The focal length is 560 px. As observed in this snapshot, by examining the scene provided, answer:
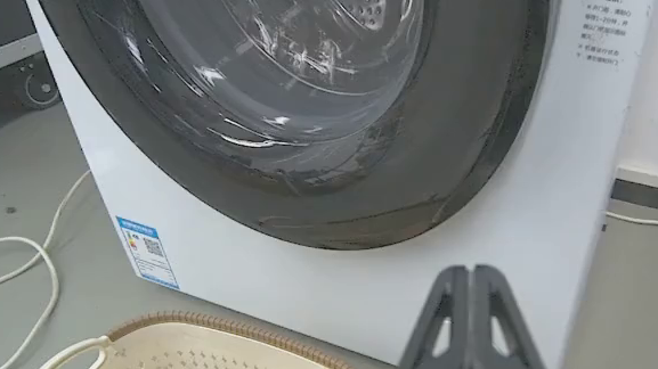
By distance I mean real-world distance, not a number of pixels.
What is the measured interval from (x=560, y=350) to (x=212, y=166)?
0.393 meters

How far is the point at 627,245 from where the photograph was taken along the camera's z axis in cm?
87.7

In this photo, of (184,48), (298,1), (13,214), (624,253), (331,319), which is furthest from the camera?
(13,214)

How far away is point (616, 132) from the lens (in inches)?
15.35

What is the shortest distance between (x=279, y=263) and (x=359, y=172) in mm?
231

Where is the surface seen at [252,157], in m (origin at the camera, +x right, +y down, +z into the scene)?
(-0.070, -0.024, 0.572)

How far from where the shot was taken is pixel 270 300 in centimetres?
73.8

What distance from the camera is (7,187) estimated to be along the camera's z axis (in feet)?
3.955

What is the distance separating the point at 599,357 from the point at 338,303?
0.364 meters

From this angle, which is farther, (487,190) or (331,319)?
(331,319)

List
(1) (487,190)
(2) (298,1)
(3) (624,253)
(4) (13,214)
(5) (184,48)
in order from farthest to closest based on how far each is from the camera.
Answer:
(4) (13,214) > (3) (624,253) > (5) (184,48) > (2) (298,1) > (1) (487,190)

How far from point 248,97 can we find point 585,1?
353mm

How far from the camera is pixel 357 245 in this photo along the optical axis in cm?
53.2

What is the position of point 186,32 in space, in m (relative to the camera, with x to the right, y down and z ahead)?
(-0.134, -0.146, 0.610)

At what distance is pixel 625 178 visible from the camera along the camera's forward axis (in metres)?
0.947

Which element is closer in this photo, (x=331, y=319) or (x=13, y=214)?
(x=331, y=319)

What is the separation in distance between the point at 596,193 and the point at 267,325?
0.514 meters

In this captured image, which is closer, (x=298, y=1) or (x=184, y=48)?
(x=298, y=1)

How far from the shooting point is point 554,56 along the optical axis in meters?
0.390

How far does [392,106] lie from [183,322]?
0.334 meters

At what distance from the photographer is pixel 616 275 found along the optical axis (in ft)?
2.697

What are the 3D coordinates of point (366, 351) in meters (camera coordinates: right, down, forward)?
(0.044, 0.208, 0.694)

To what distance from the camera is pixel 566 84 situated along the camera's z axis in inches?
15.53
